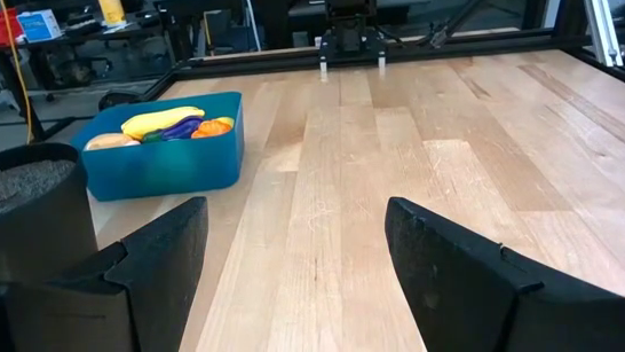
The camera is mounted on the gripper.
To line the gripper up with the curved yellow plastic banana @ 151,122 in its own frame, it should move 15 cm left and 6 cm down.
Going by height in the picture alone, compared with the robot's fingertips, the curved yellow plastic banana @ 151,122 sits higher.
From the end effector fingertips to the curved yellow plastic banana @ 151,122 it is 36 cm.
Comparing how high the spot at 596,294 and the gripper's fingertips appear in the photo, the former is lower.
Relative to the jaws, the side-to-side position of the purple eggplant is 10 cm left.
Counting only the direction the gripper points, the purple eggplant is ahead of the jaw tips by 32 cm.
